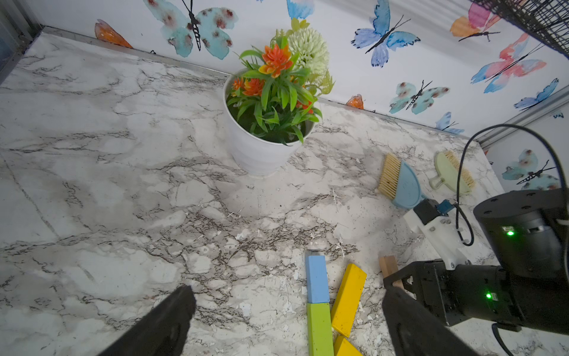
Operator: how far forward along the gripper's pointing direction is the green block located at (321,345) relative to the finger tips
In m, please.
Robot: Approx. 0.080 m.
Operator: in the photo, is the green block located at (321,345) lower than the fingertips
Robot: Yes.
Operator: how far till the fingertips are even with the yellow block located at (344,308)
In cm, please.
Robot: Approx. 11.9 cm.
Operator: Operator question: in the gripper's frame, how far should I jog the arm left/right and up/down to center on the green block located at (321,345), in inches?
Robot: Right 1.7 in, then down 8.3 in.
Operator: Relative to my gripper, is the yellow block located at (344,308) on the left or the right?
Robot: Right.
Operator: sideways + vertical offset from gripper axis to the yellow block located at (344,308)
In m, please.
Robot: Right 0.084 m, then down 0.197 m.
